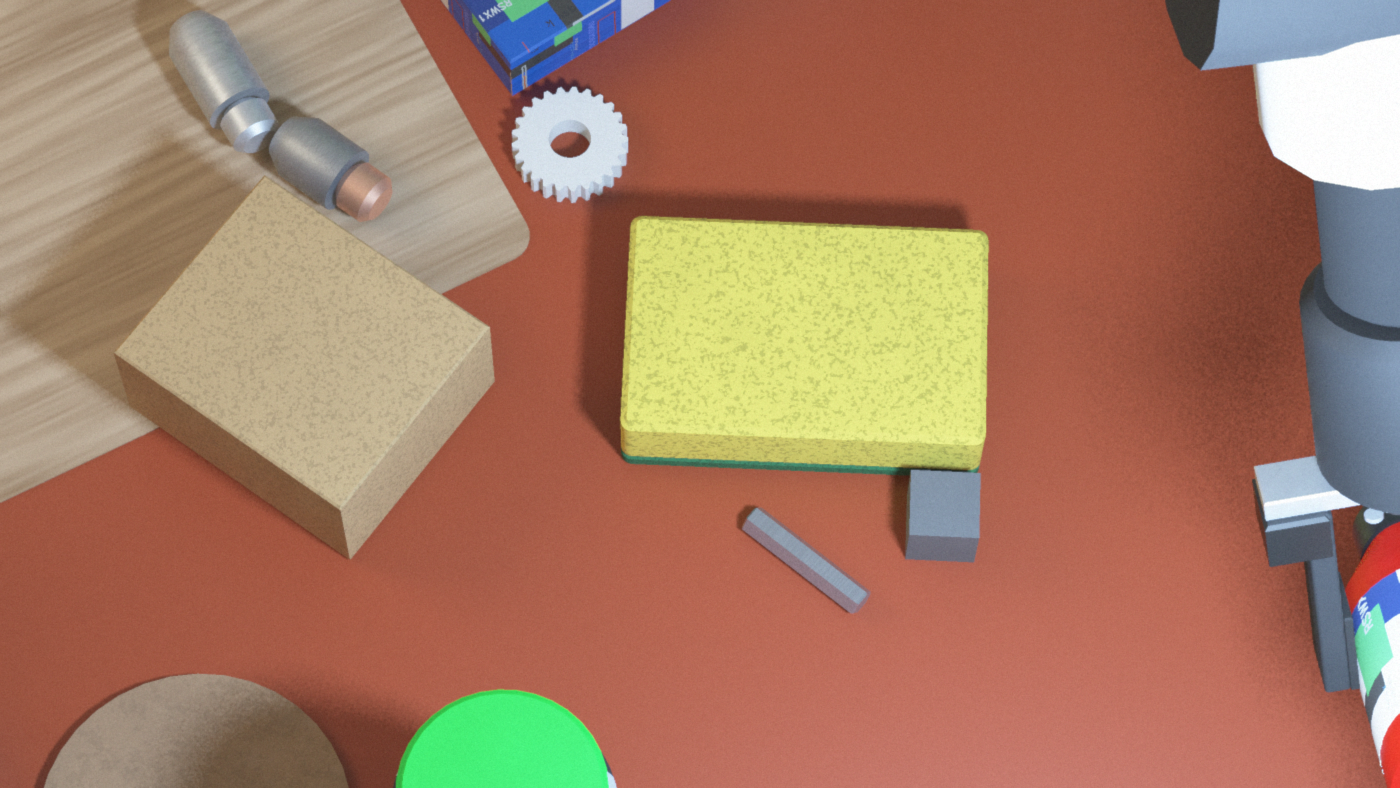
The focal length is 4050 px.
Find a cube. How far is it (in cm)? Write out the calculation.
Location: (942, 516)
Endpoints: (941, 560), (945, 471)
Apparent size = √((945 − 941)² + (560 − 471)²) = 89 px
Actual size ≈ 2.9 cm
Distance = focal length × actual size / apparent size = 4050 × 2.9 / 89 = 132.0 cm
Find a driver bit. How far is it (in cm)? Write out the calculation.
Location: (806, 560)
Endpoints: (748, 515), (863, 604)
Apparent size = √((863 − 748)² + (604 − 515)²) = 145 px
Actual size ≈ 4.6 cm
Distance = focal length × actual size / apparent size = 4050 × 4.6 / 145 = 128.5 cm
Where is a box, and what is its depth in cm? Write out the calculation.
Location: (306, 366)
Endpoints: (179, 275), (434, 453)
Apparent size = √((434 − 179)² + (453 − 275)²) = 311 px
Actual size ≈ 9.8 cm
Distance = focal length × actual size / apparent size = 4050 × 9.8 / 311 = 127.6 cm
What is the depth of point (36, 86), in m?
1.34
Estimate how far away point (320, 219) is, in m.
1.27
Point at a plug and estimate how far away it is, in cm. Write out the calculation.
Location: (222, 80)
Endpoints: (184, 15), (263, 148)
Apparent size = √((263 − 184)² + (148 − 15)²) = 155 px
Actual size ≈ 5.2 cm
Distance = focal length × actual size / apparent size = 4050 × 5.2 / 155 = 135.9 cm
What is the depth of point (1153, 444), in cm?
129.8
